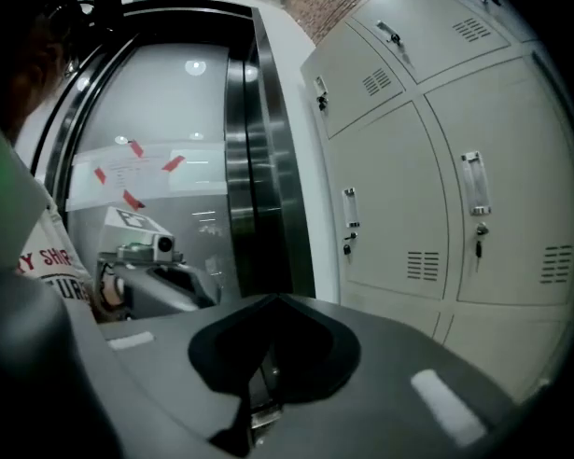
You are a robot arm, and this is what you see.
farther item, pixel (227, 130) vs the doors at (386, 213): pixel (227, 130)
